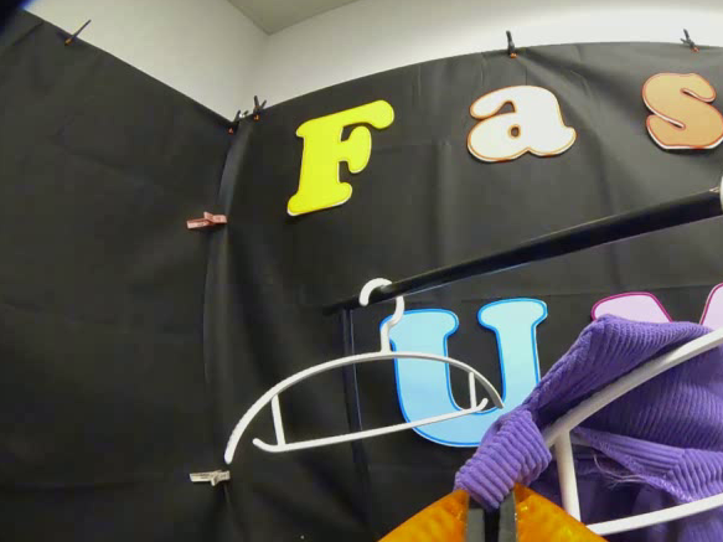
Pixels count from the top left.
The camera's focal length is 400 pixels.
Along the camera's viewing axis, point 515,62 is 0.772 m out.
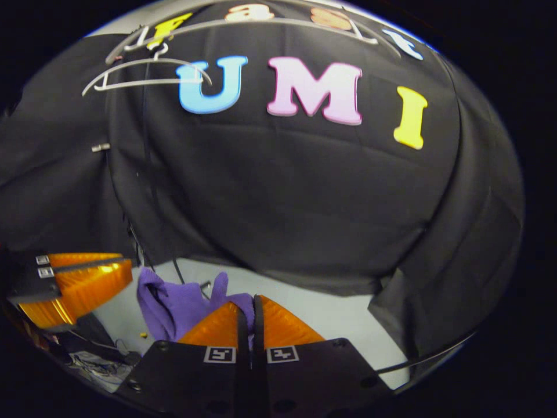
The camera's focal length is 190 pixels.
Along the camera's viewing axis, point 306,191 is 0.723 m out.
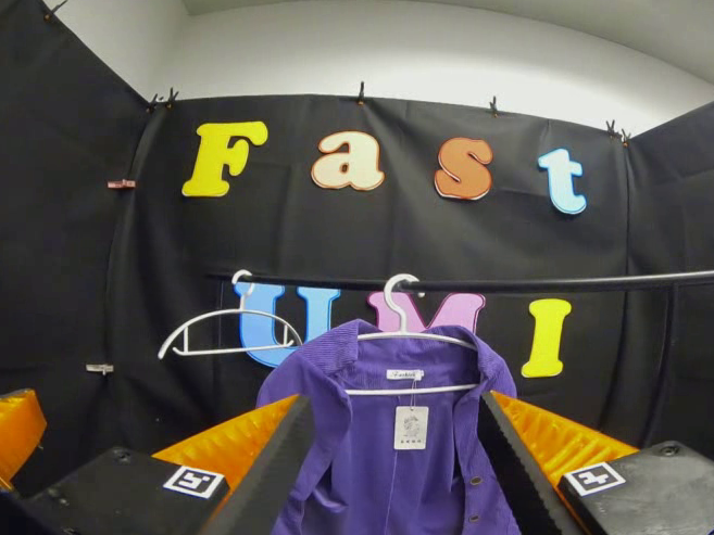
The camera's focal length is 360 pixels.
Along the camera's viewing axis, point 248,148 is 1.011 m out.
